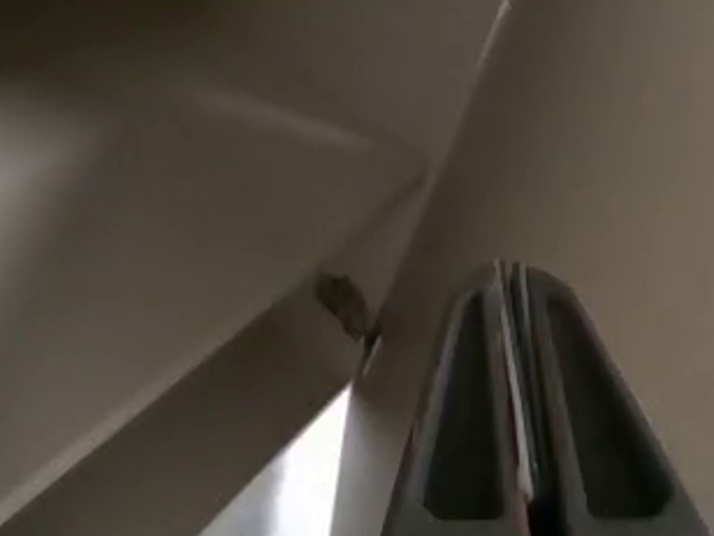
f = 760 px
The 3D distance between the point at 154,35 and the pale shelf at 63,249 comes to 23.1 cm.
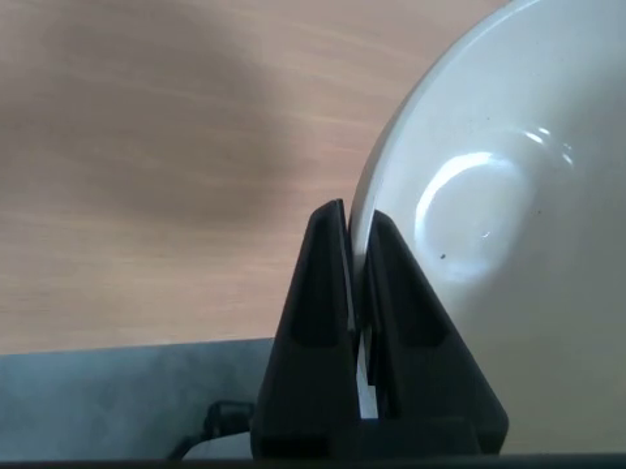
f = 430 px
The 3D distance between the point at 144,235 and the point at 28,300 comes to 5.7 cm.
